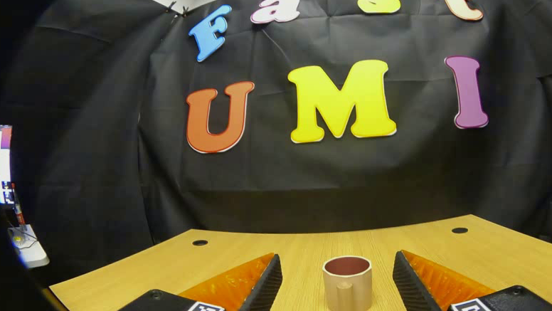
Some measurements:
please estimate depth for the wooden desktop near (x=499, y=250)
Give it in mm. 262 millimetres.
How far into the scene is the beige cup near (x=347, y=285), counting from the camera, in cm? Roughly 22.6 centimetres.
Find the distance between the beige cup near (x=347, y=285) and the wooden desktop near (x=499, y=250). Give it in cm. Close to 38.1 centimetres.
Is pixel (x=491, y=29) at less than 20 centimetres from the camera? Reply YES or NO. NO
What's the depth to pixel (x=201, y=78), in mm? 832 millimetres or so.
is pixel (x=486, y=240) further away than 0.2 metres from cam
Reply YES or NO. YES
